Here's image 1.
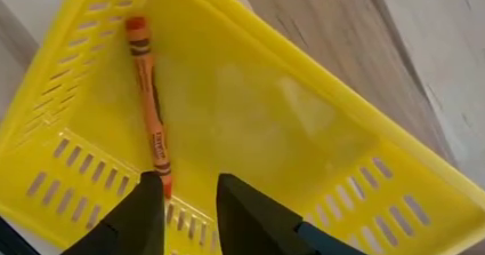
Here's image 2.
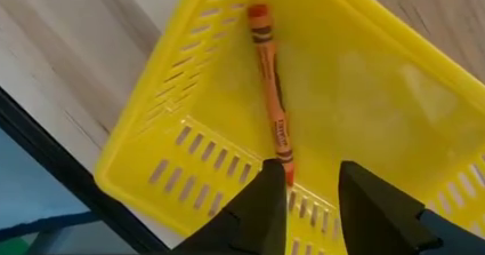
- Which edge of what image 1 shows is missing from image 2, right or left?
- Right
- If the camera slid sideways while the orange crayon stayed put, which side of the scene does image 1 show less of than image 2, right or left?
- Left
